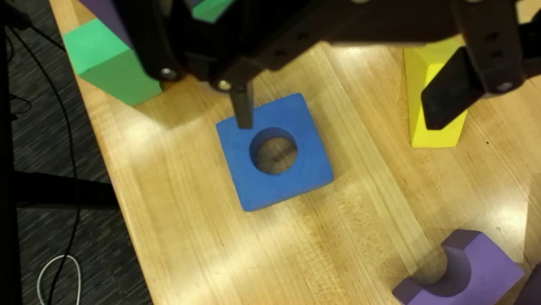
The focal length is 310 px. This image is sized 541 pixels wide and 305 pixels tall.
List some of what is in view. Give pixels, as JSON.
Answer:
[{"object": "yellow wedge", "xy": [438, 139]}]

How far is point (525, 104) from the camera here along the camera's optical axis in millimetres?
261

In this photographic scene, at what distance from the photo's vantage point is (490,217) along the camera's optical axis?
257 mm

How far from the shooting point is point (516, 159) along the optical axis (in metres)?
0.259

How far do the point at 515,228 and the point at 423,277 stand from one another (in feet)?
0.280

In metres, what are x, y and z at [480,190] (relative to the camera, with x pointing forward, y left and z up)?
(0.259, -0.174, -0.031)

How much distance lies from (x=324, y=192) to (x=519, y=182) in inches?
6.35

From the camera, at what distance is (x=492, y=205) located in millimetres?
258

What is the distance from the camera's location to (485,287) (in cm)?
21.4

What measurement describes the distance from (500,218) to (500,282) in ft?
0.209

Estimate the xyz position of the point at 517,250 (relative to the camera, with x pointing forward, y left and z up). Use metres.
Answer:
(0.255, -0.202, -0.079)

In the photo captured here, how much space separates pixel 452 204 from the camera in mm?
259

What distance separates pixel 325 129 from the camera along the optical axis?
26.6cm

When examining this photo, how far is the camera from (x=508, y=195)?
258 millimetres
